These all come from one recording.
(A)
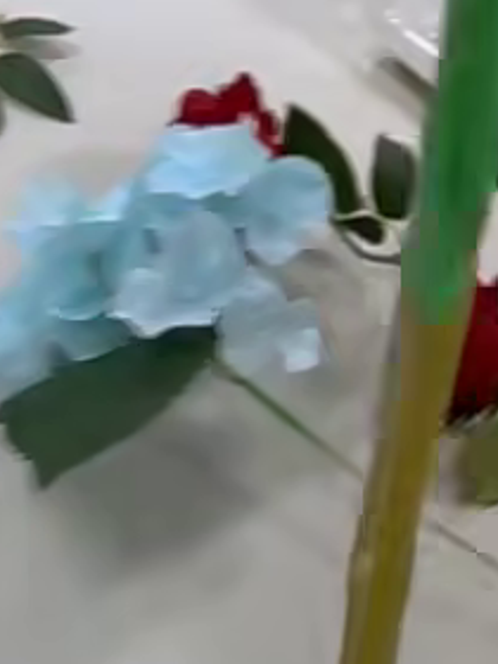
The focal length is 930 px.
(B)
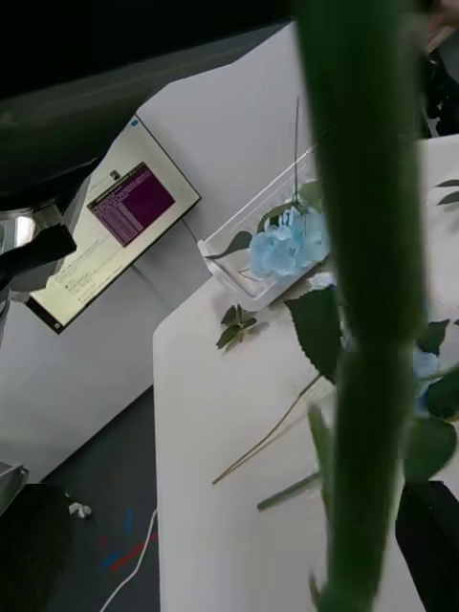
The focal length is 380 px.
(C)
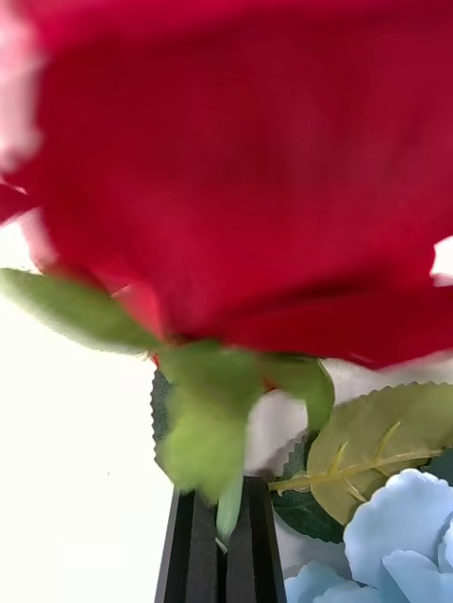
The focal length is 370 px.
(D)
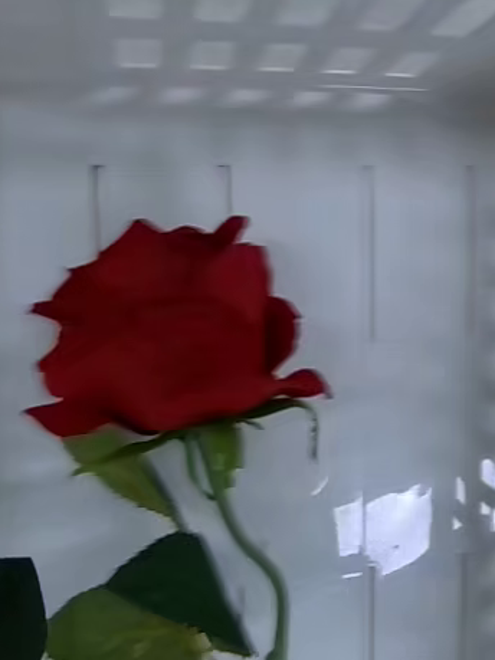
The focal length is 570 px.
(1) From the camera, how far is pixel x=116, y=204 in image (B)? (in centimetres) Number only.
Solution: 197.2
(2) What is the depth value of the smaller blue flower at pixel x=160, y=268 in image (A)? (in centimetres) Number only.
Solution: 33.5
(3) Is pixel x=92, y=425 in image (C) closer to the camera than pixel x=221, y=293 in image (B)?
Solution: Yes.
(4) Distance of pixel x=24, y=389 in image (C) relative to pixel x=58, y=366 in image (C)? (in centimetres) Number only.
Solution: 1.2
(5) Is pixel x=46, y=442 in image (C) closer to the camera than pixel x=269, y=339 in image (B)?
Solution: Yes.
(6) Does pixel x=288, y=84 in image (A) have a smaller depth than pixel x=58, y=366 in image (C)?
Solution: No.
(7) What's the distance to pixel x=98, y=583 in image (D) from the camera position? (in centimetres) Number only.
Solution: 24.4
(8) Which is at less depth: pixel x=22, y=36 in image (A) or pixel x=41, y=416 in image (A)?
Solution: pixel x=41, y=416 in image (A)
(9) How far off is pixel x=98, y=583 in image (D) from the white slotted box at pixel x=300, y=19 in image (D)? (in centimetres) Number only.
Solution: 22.8
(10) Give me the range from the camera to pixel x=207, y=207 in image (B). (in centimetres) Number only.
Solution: 229.1
